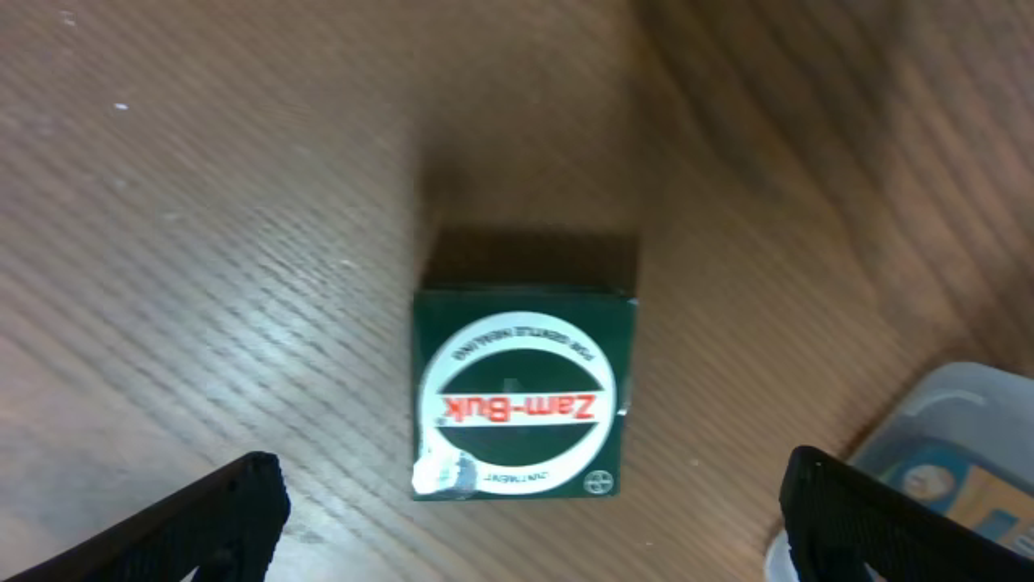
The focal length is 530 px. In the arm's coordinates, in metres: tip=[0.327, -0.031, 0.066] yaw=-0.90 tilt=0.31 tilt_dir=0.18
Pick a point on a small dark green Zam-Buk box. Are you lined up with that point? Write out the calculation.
Small dark green Zam-Buk box: at (522, 348)
Going straight down, the gripper lands at: (490, 382)
Offset right in the image ≈ 0.008 m
Offset up in the image ≈ 0.009 m
Image right, in the arm's axes = (cos(yaw), sin(yaw)) = (cos(-0.90), sin(-0.90)) = (0.622, -0.783)
Image up, in the arm's axes = (-sin(yaw), cos(yaw)) = (0.783, 0.622)
Move = offset right × image right + offset up × image up = 0.008 × (0.622, -0.783) + 0.009 × (0.783, 0.622) = (0.012, -0.001) m
Goal = tip + move = (0.327, -0.031) + (0.012, -0.001) = (0.339, -0.032) m
Length of the move = √(0.012² + (-0.001)²) = 0.012 m
Lined up (within 0.02 m)? 0.012 < 0.02, so yes
